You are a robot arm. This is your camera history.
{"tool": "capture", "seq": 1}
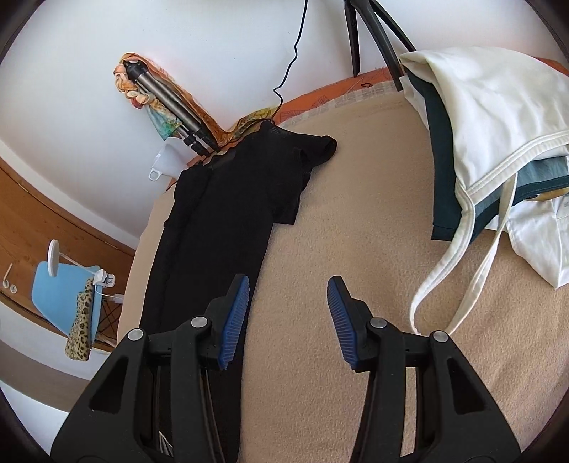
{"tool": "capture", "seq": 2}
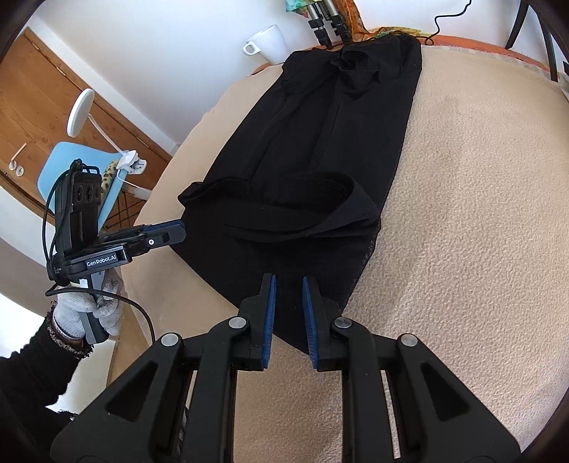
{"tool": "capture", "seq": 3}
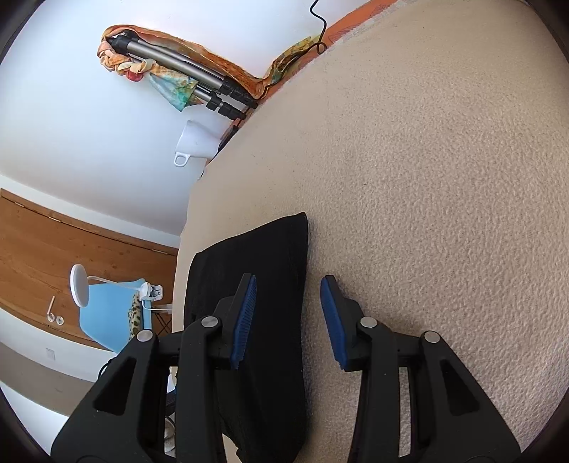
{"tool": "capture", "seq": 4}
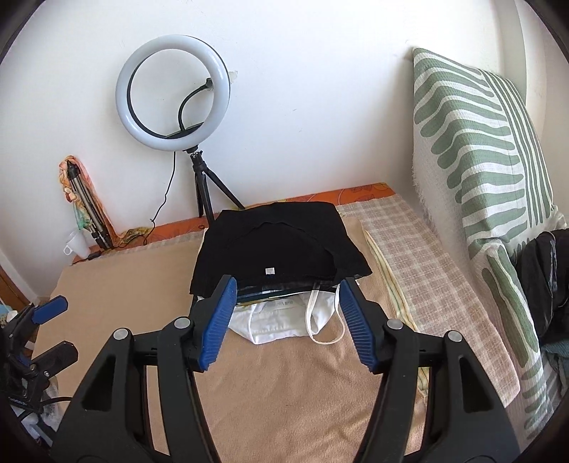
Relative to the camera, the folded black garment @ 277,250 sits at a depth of 0.333 m.
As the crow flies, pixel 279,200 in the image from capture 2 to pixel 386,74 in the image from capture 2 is 0.196 m.
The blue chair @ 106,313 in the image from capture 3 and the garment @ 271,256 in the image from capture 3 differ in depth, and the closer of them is the garment.
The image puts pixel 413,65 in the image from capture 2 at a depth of 0.174 m.
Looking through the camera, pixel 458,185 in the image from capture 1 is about 0.099 m away.
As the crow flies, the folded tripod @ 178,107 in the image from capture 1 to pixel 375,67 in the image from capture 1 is 0.389 m.
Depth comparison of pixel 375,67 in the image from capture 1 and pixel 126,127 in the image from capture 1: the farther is pixel 126,127 in the image from capture 1.
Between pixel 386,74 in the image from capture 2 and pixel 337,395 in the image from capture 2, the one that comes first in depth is pixel 337,395 in the image from capture 2.
